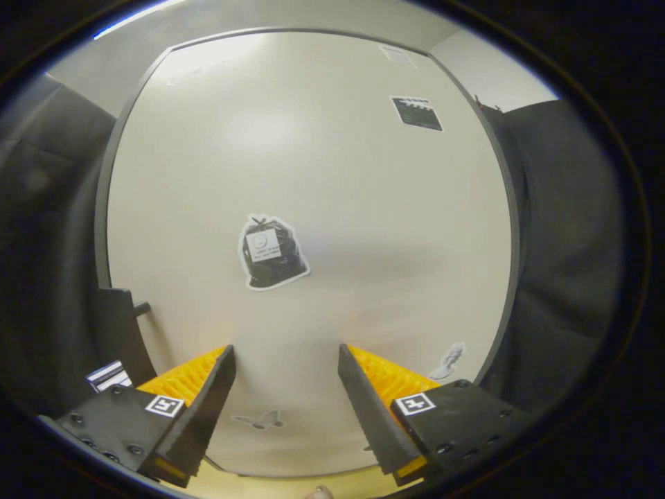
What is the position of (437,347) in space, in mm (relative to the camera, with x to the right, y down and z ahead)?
(95, 93, 164)

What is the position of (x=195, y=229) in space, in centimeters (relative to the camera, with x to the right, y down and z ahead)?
(-9.0, -1.6, 13.1)

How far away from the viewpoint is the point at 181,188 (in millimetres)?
129

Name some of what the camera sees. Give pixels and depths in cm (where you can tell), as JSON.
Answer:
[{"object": "butterfly sticker", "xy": [263, 421]}, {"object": "black bag", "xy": [271, 251], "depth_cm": 14.1}, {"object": "dark handle-like block", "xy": [118, 333]}, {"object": "black label", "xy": [416, 113]}, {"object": "cream shoe cabinet door", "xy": [330, 180], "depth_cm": 14.9}]

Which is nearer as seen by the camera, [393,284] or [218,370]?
[218,370]

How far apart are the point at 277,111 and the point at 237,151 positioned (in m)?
0.051

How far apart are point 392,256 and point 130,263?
0.195 m

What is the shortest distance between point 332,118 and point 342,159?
4.4 cm

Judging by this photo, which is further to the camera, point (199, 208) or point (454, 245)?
point (454, 245)

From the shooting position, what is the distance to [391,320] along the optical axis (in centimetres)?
15.6

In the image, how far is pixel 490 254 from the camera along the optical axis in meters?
0.176

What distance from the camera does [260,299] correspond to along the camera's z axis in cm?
13.9

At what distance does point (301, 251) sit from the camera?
14.4 cm

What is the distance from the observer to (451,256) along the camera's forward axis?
0.545 ft

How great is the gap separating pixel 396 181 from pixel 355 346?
0.461 ft

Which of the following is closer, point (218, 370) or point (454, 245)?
point (218, 370)

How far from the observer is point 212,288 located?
133mm

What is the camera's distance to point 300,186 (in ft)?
0.476
